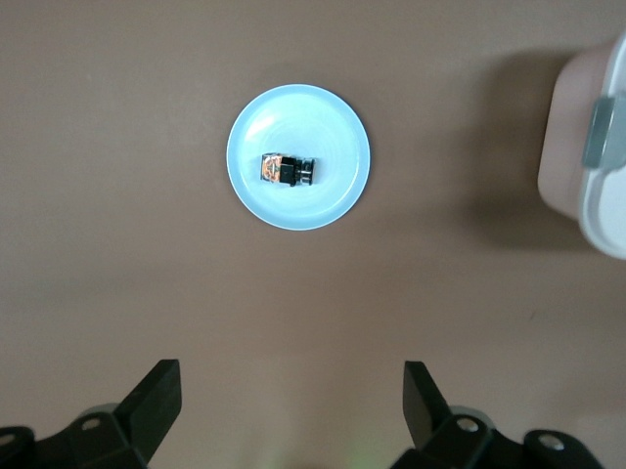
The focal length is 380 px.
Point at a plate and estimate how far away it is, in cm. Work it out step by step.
Location: (333, 191)
Endpoints: (298, 84), (298, 230)
Apparent size = 230 − 84 = 146 px
Actual size ≈ 18.6 cm
Distance = focal length × actual size ÷ apparent size = 380 × 18.6 ÷ 146 = 48.4 cm
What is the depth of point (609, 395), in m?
0.595
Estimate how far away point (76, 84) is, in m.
0.488
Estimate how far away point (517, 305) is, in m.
0.557
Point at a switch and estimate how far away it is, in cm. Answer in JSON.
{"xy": [286, 171], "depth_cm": 47.9}
